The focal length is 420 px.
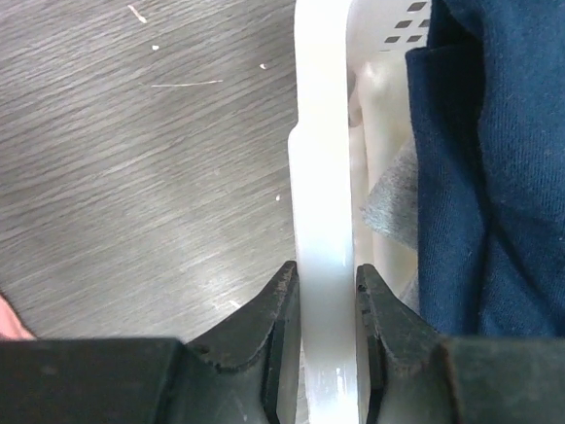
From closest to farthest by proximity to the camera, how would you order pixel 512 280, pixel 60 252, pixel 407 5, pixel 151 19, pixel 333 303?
pixel 333 303, pixel 512 280, pixel 407 5, pixel 151 19, pixel 60 252

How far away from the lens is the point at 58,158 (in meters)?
0.240

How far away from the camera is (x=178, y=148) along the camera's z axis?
9.47 inches

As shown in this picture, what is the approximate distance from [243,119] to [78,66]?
0.287 ft

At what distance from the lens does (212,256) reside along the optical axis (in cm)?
25.3

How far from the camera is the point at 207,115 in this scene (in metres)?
0.237

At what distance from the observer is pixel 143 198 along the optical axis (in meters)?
0.245

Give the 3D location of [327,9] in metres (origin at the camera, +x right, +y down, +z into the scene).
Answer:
(0.012, -0.055, 0.114)

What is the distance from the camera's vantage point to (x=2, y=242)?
24.8 cm

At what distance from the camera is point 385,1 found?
14.0 cm

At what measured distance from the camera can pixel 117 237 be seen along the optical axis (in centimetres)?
24.9

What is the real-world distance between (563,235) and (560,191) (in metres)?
0.015

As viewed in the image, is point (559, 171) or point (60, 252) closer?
point (559, 171)

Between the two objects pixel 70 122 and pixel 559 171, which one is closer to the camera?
pixel 559 171

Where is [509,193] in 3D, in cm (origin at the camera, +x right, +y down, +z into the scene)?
(6.6, -0.6, 11.6)

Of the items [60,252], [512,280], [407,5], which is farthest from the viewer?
[60,252]

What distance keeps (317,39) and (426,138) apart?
0.043 m

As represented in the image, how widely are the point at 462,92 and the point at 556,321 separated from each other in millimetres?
77

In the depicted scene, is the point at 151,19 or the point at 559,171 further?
the point at 151,19

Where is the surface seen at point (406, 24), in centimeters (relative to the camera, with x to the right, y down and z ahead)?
(5.1, -7.7, 16.8)

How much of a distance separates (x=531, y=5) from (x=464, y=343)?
4.18 inches

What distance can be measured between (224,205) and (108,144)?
0.069 meters

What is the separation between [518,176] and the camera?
0.112 metres
